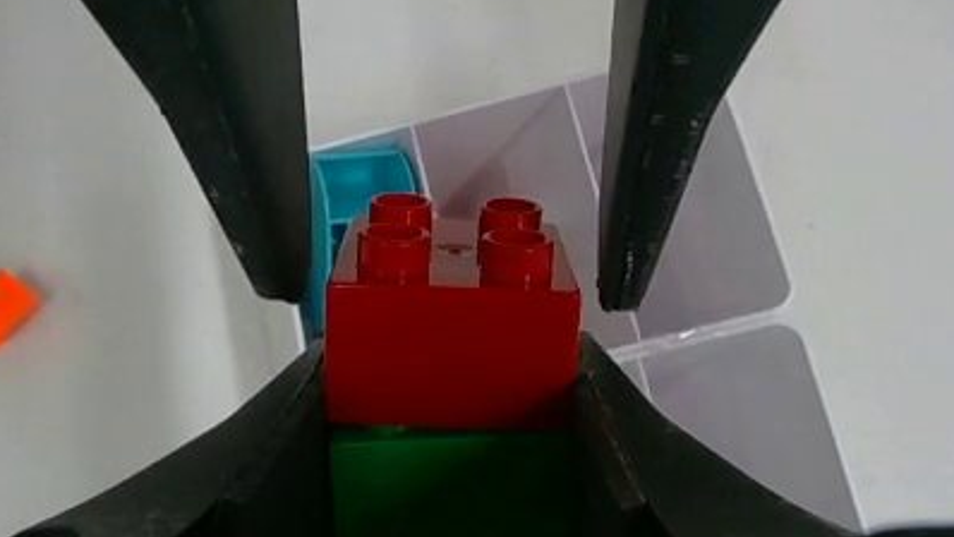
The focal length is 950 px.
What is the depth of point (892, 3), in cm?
56.6
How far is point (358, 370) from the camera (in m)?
0.122
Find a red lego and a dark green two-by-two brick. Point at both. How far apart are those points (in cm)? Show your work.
Red lego: pixel (451, 312), depth ~ 12.0 cm
Dark green two-by-two brick: pixel (425, 499), depth ~ 12.6 cm
Difference across the image ~ 2.6 cm
Depth difference = 12.6 - 12.0 = 0.6 cm
Straight-line distance = sqrt(difference across the image**2 + depth difference**2) = sqrt(2.6**2 + 0.6**2) = 2.7 cm
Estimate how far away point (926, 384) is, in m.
0.477
